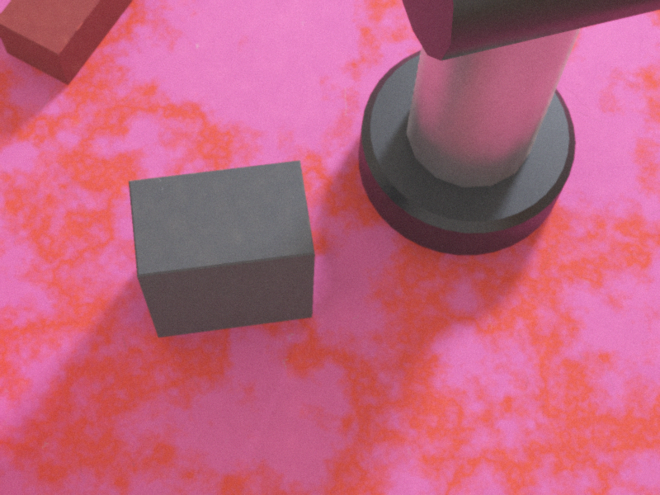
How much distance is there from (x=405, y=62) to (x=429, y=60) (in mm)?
90

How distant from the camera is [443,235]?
0.538 metres

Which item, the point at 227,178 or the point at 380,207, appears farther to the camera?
the point at 380,207

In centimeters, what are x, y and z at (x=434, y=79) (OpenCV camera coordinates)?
(4.2, -6.8, 47.4)

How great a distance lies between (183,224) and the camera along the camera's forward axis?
1.561 feet

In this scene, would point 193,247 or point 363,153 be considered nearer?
point 193,247

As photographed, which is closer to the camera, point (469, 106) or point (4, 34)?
point (469, 106)

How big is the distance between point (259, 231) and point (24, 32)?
0.180 meters

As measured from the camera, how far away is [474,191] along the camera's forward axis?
0.535 metres

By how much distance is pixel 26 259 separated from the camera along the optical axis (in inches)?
21.80

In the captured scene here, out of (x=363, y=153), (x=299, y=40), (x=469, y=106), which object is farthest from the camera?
(x=299, y=40)

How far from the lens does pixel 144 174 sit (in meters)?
0.572

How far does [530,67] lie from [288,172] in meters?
0.110

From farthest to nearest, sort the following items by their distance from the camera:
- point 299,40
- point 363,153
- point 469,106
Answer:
point 299,40 > point 363,153 > point 469,106

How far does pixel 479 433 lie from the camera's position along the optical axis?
528 mm

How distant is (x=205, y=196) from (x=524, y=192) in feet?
0.495

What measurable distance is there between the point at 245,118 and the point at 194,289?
0.127 meters

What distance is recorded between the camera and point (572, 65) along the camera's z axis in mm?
603

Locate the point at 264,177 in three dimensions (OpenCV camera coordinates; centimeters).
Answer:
(-2.7, -2.9, 48.5)

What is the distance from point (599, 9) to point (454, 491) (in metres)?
0.228

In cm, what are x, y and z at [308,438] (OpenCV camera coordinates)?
(-1.0, 8.6, 52.5)

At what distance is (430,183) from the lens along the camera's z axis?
1.759ft

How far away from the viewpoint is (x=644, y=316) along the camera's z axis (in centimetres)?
55.2
